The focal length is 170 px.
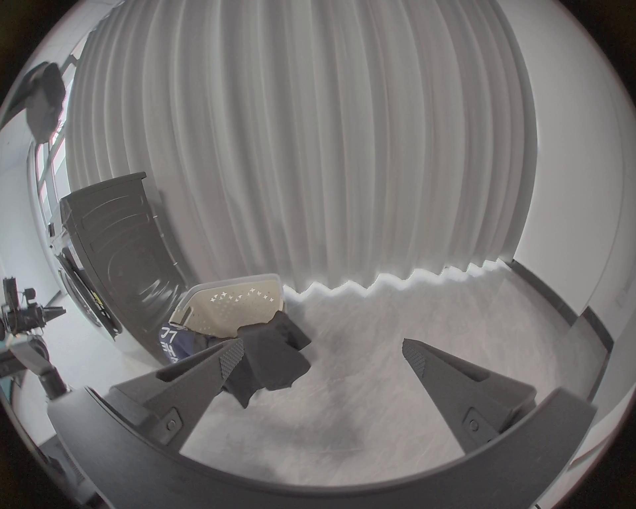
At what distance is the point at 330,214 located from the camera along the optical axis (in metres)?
0.771

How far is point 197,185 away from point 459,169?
1256mm

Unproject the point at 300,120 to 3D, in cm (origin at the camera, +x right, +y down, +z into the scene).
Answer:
(-7.3, -55.6, 60.3)

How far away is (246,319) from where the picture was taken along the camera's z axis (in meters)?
0.691

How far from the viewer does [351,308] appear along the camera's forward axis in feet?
2.870

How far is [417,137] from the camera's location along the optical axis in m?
0.598

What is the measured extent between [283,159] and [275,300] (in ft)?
1.875

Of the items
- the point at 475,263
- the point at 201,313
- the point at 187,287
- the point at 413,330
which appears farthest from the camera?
the point at 475,263

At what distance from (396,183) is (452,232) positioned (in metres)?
0.453

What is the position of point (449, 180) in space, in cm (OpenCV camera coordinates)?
(65.5, -37.3, 69.6)

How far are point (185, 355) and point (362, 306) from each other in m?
0.795

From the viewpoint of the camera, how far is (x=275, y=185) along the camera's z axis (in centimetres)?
70.6

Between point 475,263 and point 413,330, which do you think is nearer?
point 413,330

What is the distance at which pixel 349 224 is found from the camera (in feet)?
2.692

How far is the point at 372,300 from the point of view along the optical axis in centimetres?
90.6

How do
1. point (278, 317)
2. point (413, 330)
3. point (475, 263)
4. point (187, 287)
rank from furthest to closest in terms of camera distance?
point (475, 263)
point (187, 287)
point (413, 330)
point (278, 317)

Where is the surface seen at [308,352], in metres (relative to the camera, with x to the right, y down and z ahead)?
(-0.044, 0.420, 0.680)

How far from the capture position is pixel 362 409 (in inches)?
17.71

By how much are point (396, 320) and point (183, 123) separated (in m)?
1.353

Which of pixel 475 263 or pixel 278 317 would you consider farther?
pixel 475 263

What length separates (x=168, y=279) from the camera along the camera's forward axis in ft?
2.149

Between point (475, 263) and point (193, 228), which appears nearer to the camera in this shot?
point (193, 228)

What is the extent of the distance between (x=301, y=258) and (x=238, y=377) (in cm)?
60.2
